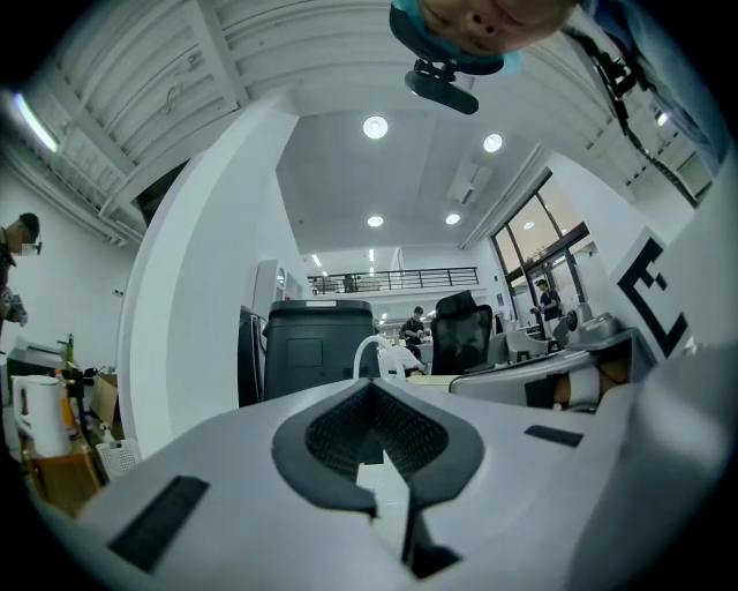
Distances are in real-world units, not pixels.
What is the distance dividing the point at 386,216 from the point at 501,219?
12.473 feet

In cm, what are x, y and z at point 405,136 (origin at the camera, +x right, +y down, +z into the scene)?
(84.8, -378.8, 327.5)

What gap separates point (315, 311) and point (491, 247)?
6984 mm

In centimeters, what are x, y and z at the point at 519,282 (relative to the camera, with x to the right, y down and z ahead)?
(487.4, -41.2, 464.5)

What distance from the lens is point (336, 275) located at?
628.5cm

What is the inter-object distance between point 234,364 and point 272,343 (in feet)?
0.942

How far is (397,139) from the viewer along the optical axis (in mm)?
3331

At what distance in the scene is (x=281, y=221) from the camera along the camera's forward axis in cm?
255.9

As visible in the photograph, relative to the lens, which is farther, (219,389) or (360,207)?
(360,207)

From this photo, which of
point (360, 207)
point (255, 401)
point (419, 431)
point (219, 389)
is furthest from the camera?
point (360, 207)

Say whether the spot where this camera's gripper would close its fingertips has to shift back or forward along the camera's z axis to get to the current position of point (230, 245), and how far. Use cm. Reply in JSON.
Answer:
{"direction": "forward", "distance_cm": 31.6}

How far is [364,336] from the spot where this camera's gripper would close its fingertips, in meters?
0.696

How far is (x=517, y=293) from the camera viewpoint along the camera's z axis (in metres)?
4.778

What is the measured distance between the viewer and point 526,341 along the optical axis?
1.193 m

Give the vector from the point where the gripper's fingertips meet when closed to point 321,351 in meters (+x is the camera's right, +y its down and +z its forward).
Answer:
(-0.217, 0.190, 0.601)

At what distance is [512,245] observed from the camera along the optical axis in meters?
4.772

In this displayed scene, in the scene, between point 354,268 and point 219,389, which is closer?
point 219,389

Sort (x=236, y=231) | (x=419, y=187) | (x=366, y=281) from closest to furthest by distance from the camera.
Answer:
(x=236, y=231), (x=419, y=187), (x=366, y=281)

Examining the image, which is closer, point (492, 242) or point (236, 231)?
point (236, 231)

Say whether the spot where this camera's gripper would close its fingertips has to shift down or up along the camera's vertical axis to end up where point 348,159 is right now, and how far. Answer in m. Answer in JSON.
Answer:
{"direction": "up", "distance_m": 3.517}

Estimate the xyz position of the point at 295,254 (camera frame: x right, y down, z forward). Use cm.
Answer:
(-140.2, -76.5, 310.3)

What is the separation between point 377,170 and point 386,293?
384.1 cm

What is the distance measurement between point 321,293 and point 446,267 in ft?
15.784

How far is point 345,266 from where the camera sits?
6664 mm

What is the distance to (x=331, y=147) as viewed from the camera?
3.455 meters

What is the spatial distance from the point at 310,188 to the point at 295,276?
3278 mm

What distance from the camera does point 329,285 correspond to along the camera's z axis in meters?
6.183
